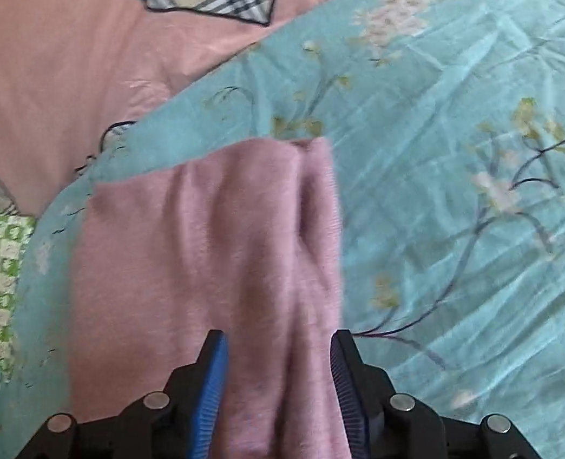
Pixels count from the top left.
The estimated depth of the blue sheet @ (x=524, y=198) from the camera is 14.0 cm.
Between point (x=487, y=386) and point (x=473, y=92), the one more in the foreground is point (x=487, y=386).
The additional distance from the camera to point (x=143, y=31), beyond point (x=164, y=452), is 23.1 cm.
The z-distance from the camera to point (x=398, y=244) is 18.0 cm.
Comparing point (x=562, y=231) with point (x=86, y=72), the object at greater depth is point (x=86, y=72).
Going straight from the blue sheet @ (x=524, y=198) to point (x=473, y=92) covers 7.3 cm.
